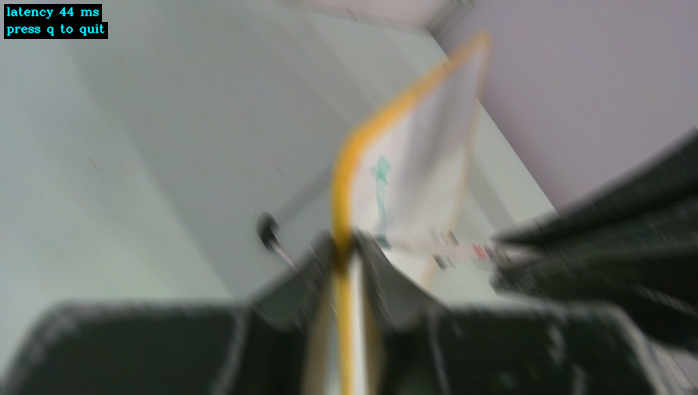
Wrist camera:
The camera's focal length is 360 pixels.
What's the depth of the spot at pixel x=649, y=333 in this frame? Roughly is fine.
0.15 meters

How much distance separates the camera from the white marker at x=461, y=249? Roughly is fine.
0.16 meters

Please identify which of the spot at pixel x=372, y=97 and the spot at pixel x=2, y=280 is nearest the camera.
The spot at pixel x=2, y=280

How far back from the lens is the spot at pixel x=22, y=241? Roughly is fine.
0.20 meters

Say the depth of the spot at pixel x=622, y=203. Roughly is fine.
0.14 meters

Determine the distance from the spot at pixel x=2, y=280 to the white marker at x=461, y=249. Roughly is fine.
0.23 meters

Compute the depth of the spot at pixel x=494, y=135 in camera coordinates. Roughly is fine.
0.73 meters

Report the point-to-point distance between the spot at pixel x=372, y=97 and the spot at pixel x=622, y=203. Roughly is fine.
0.40 meters

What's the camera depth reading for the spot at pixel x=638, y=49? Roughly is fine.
0.61 meters

